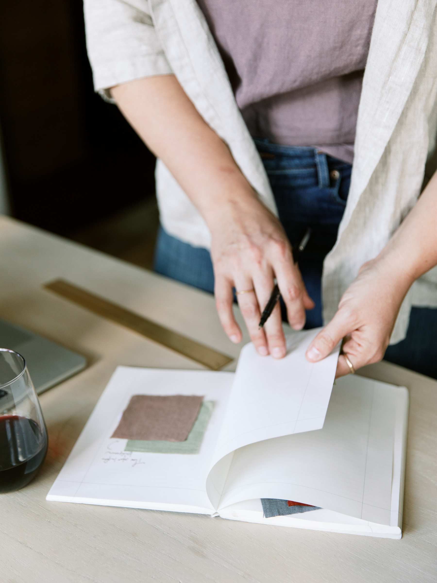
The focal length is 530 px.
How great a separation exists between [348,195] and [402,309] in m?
0.20

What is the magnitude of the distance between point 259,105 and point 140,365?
1.48 feet

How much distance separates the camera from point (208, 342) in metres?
0.83

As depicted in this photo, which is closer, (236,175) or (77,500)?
(77,500)

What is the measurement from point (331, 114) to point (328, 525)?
23.0 inches

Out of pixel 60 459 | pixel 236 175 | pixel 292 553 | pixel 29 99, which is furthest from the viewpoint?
pixel 29 99

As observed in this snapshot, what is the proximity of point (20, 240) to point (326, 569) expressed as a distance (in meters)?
0.94

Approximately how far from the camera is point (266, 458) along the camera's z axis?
57 cm

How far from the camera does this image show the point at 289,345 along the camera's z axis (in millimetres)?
709

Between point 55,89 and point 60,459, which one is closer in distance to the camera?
point 60,459

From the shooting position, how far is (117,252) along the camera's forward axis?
121 inches

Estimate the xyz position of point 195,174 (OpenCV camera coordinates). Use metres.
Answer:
(-0.04, -0.18, 0.80)

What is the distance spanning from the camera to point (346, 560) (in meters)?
0.49

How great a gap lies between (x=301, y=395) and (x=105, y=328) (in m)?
0.40

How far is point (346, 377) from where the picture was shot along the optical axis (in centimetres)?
71

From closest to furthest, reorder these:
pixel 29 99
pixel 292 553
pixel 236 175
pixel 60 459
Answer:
1. pixel 292 553
2. pixel 60 459
3. pixel 236 175
4. pixel 29 99

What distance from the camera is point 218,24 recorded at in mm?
783

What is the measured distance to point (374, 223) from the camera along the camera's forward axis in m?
0.79

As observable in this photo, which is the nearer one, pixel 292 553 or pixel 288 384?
pixel 292 553

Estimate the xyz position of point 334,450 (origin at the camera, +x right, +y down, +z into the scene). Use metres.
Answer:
(0.13, 0.18, 0.58)

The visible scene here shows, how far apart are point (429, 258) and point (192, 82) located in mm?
433

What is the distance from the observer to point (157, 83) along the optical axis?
823mm

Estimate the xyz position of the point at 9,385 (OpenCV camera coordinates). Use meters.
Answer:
(-0.20, 0.09, 0.50)
